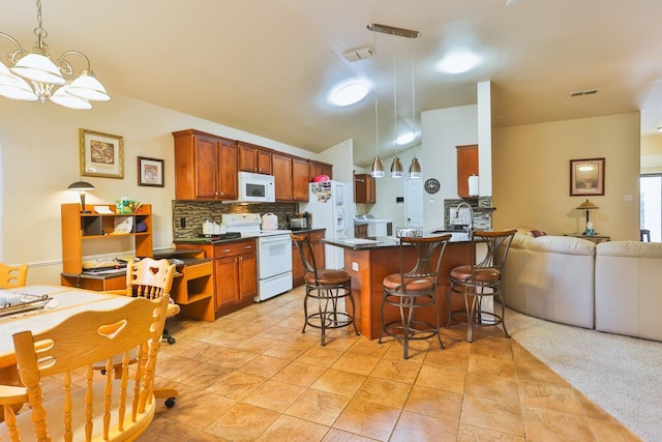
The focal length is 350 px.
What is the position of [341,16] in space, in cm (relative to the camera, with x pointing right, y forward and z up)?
(10, 315, 187)

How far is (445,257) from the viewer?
3.55 metres

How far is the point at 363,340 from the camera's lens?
10.7ft

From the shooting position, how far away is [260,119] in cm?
502

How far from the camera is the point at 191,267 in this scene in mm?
3674

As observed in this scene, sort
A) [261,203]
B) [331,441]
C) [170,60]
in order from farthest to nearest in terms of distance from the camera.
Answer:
[261,203]
[170,60]
[331,441]

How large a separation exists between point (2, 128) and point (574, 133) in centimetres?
799

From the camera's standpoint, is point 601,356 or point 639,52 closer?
point 601,356

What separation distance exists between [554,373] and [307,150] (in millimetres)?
5445

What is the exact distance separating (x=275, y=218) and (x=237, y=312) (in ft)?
5.71

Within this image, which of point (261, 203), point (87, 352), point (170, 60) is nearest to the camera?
point (87, 352)

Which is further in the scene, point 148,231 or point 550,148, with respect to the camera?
point 550,148

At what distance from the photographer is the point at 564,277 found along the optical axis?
3.51 meters

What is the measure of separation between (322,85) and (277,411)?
12.7ft

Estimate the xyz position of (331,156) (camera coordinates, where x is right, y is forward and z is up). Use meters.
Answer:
(0.01, 7.13, 1.32)

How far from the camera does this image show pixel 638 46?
3.68 meters

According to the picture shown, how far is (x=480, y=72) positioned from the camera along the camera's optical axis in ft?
14.1

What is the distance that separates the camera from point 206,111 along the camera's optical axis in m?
4.38

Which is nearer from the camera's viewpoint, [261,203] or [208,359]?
[208,359]

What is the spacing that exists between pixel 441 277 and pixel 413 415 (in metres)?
1.74

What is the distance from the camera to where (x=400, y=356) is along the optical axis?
287cm

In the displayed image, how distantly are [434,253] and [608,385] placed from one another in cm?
162

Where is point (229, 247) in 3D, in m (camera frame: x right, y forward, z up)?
(-1.22, 4.15, -0.32)
